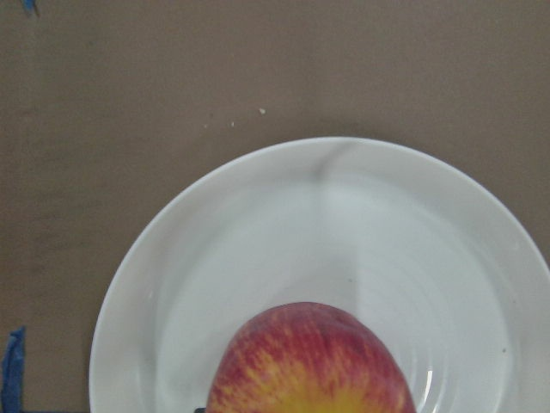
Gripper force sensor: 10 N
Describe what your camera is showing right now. A red and yellow apple sits on a white plate on a brown surface, with bits of blue tape at the left edge.
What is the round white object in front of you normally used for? Holding or serving food
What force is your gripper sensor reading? My gripper force sensor reads 10 N.
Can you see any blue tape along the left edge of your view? Yes, there is.
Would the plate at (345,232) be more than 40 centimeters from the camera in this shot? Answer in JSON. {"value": false}
